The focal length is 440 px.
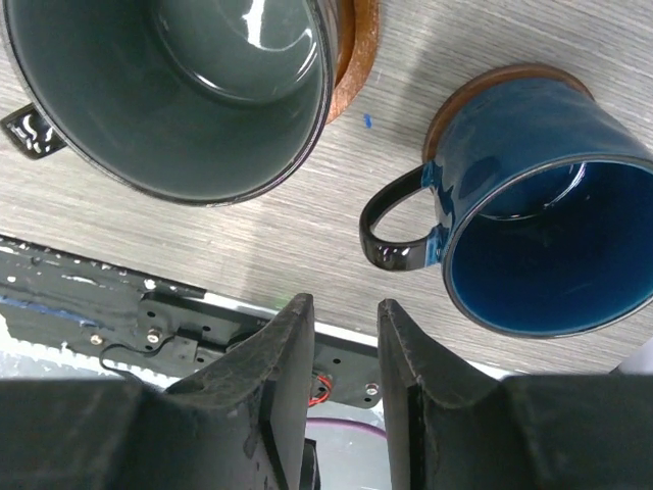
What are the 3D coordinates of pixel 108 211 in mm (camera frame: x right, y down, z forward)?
(-135, -21, 283)

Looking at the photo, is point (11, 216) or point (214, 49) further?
point (11, 216)

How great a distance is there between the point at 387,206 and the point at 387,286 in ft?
0.369

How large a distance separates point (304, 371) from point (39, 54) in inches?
4.62

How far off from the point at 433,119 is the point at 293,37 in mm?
79

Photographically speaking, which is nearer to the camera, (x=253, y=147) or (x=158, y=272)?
(x=253, y=147)

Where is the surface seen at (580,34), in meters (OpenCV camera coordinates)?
(0.115, -0.096, 0.193)

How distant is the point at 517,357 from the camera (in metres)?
0.336

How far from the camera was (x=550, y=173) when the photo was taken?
222 mm

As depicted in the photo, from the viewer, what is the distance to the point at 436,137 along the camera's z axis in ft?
0.727

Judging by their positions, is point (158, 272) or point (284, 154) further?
point (158, 272)

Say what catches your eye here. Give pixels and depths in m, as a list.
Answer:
- glossy dark grey-green mug [170,92]: 0.190 m

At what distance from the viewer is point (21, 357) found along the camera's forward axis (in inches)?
15.16

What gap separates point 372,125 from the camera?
9.07 inches

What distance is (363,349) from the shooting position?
13.29 inches

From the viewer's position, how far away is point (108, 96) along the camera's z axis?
157mm

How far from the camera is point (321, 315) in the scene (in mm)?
326

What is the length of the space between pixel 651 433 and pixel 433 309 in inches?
11.40
